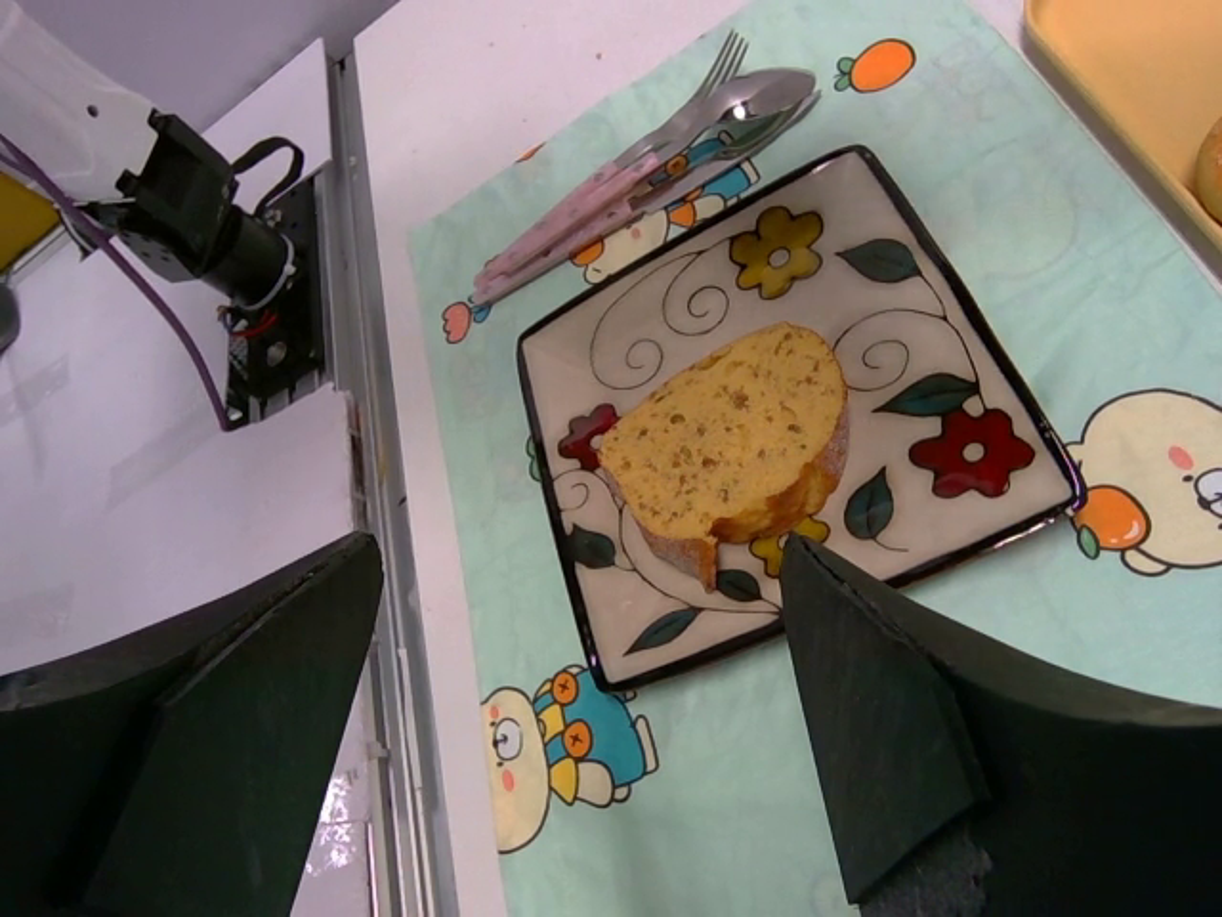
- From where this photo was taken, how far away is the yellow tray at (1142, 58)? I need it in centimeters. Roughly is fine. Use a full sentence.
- The depth of the yellow tray at (1142, 58) is 33 centimeters.
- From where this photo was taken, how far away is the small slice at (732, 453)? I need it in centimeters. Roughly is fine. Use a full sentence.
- The depth of the small slice at (732, 453) is 32 centimeters.
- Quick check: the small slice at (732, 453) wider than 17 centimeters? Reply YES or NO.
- NO
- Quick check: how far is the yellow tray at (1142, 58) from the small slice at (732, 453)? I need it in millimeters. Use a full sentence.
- Between the yellow tray at (1142, 58) and the small slice at (732, 453), the distance is 253 millimeters.
